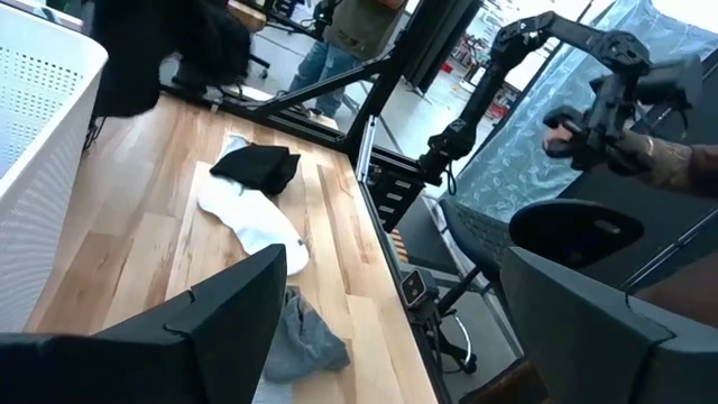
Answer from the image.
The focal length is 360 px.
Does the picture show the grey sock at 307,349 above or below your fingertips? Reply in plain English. In the picture, the grey sock at 307,349 is below the fingertips.
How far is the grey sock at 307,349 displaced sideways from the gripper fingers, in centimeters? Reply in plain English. The side-to-side move that centers the gripper on the grey sock at 307,349 is 6.3cm to the left.
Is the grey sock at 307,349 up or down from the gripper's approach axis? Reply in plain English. In the gripper's own frame, pointing straight at the grey sock at 307,349 requires the gripper to move down.
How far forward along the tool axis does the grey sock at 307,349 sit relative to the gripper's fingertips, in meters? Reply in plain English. The fingertips would draw level with the grey sock at 307,349 after a forward move of 0.189m.
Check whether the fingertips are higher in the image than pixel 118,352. Yes.
